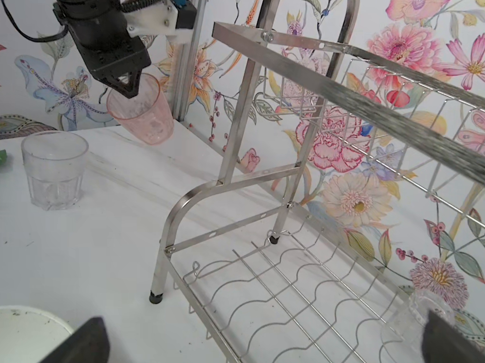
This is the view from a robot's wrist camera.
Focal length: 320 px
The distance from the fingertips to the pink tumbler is 39 centimeters.
